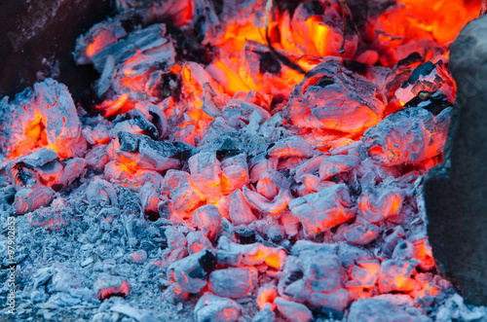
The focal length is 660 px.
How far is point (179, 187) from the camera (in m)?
0.499
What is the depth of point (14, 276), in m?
0.448
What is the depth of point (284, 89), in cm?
60.3
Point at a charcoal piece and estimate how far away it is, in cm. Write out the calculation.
Pixel: (335, 100)
Opposite edges: (289, 99), (385, 102)
Span in the image = sqrt((385 - 289)^2 + (102 - 99)^2) = 96 px
True span: about 7.5 cm
Depth = focal length * true span / span in the image = 660 * 7.5 / 96 = 51.6 cm
